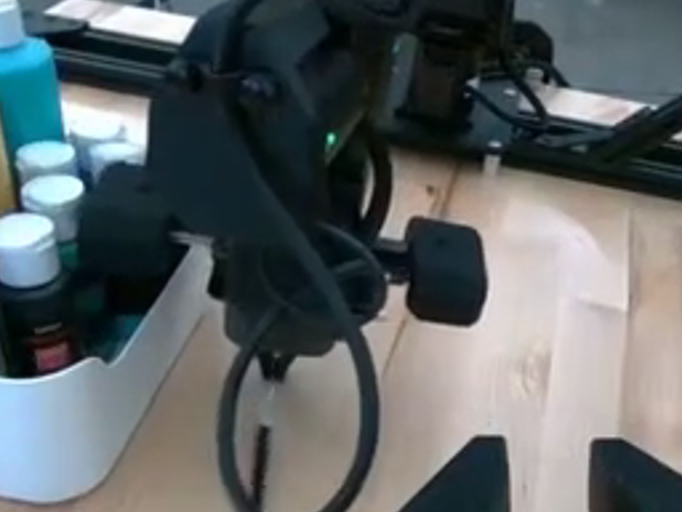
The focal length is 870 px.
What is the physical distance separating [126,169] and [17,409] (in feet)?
0.424

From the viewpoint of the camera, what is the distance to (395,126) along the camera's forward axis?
2.336 ft

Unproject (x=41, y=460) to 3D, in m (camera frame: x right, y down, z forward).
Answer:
(-0.125, 0.088, 0.382)

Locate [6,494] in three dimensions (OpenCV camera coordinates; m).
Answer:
(-0.147, 0.107, 0.400)

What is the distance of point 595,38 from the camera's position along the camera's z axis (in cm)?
338.6

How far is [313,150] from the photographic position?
11.98 inches

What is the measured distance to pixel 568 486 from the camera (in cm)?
42.0

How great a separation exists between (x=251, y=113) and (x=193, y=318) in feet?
0.753

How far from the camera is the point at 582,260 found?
23.45 inches

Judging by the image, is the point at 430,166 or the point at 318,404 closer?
the point at 318,404

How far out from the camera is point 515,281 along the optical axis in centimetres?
56.8

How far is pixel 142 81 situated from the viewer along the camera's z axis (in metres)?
0.760

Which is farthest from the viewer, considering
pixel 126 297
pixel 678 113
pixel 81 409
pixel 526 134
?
pixel 526 134

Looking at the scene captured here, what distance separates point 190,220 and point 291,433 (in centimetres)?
16.8

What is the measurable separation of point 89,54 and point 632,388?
54.1 centimetres

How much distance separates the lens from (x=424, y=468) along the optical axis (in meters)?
0.428

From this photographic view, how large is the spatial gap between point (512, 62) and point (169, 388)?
453 millimetres

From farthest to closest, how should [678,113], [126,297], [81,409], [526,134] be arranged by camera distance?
[526,134], [678,113], [126,297], [81,409]

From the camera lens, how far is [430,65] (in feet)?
2.252

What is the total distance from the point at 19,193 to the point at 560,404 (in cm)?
30.1

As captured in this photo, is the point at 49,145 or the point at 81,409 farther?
the point at 49,145

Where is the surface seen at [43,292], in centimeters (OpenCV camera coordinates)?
(-12.9, 1.7, 40.4)

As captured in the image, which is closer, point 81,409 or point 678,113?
point 81,409
